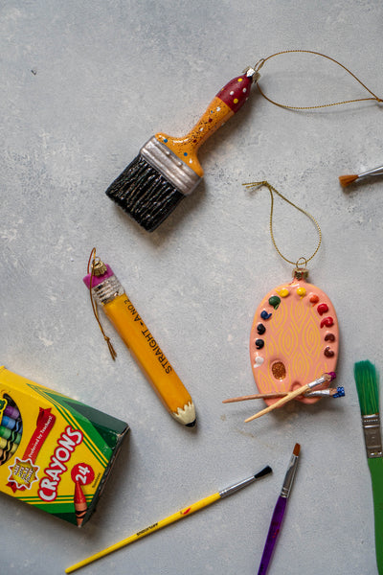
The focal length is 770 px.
est. distance the gold hanging loop seen at (273, 191) to the purple paintbrush seen at (279, 512)	21.5 cm.
measured depth of the ornament hanging string seen at (94, 306)	52.2 cm.
the purple paintbrush seen at (279, 512) depth estimate	51.6 cm.
the ornament hanging string seen at (94, 306) to the paint palette ornament seen at (293, 337) straight line	13.5 cm.
true distance the spot at (369, 473) to the spot at (37, 26)	37.5 cm.
the spot at (345, 189) to the spot at (180, 208) straight line	11.1 cm.
